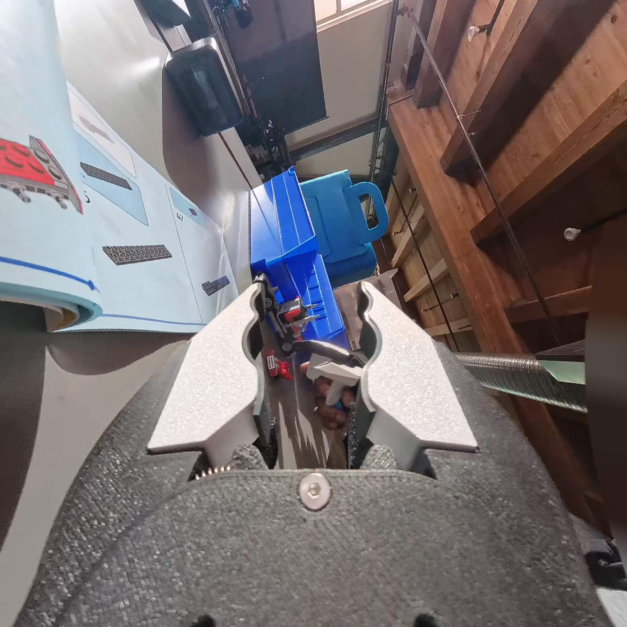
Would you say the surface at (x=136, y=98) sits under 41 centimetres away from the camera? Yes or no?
yes

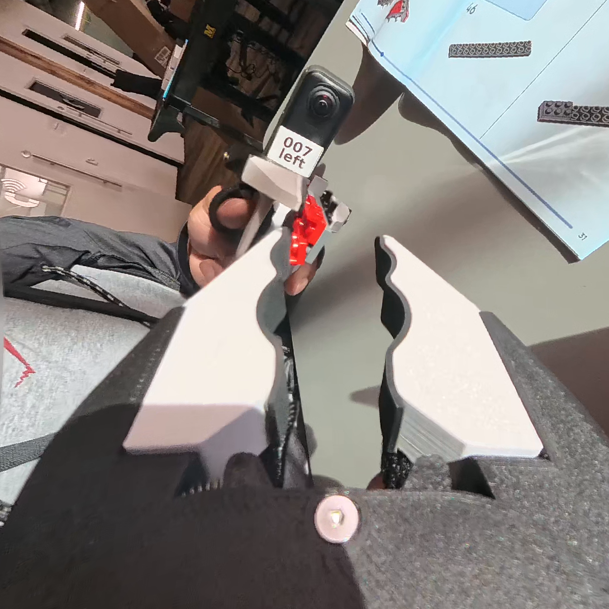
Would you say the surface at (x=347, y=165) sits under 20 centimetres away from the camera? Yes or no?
no

